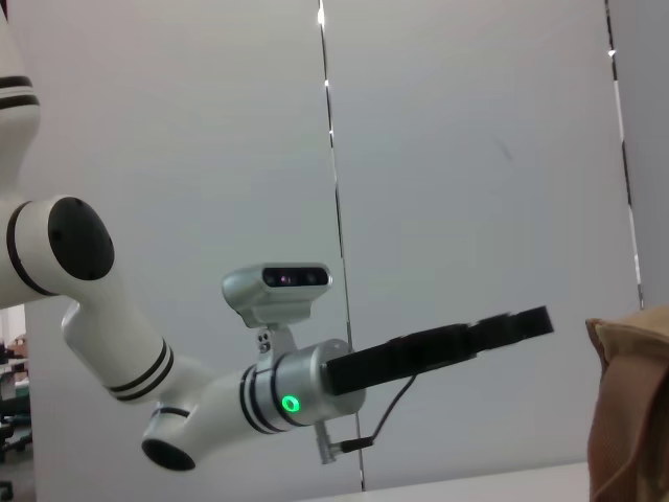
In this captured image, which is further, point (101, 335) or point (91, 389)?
point (91, 389)

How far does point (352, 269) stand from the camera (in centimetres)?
88.0

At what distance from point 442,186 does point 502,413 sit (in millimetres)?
329

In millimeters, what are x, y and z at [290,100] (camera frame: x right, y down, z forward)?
(-72, -211, 882)

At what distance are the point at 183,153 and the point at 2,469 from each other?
7.069ft

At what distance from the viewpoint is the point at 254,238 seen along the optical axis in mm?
873

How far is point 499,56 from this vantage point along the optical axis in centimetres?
90.0

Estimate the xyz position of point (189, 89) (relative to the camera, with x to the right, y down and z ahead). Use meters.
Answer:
(-0.208, -0.224, 0.873)

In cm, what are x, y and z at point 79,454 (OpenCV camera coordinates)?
(-34.5, 26.6, 84.3)

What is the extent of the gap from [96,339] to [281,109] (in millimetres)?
492

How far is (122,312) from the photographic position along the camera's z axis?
484 millimetres

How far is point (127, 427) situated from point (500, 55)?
2.370ft

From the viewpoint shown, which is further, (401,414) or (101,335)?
(401,414)

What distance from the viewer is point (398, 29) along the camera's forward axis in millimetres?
891

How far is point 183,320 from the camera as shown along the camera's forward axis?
0.862 meters

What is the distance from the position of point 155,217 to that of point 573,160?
1.933 ft

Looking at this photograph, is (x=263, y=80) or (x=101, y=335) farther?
(x=263, y=80)

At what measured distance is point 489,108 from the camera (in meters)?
0.898

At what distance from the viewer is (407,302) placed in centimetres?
88.4

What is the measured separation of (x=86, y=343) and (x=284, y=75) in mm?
523

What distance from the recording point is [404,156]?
35.01 inches
